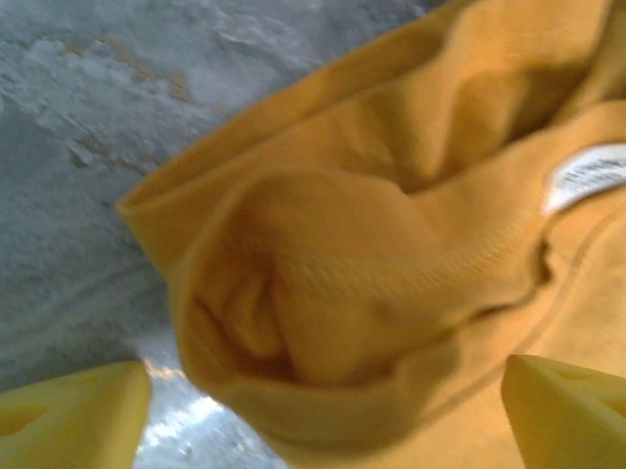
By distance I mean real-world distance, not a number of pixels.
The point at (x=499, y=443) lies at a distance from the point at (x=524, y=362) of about 4.6 cm.
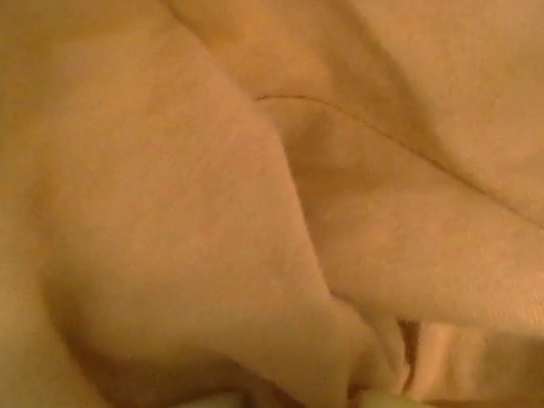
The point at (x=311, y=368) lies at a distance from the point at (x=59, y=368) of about 3.5 cm.
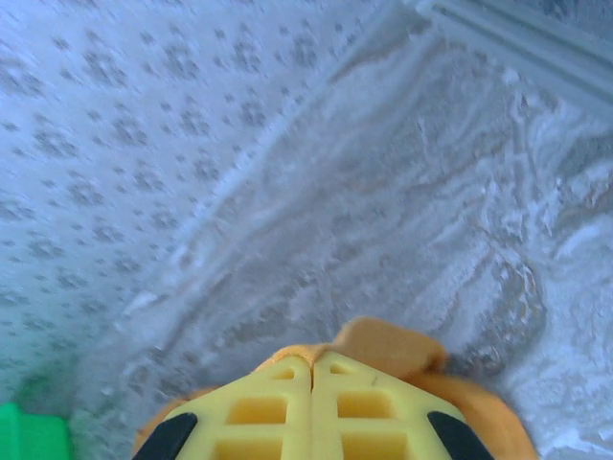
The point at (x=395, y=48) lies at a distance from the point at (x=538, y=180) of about 25.3 cm.
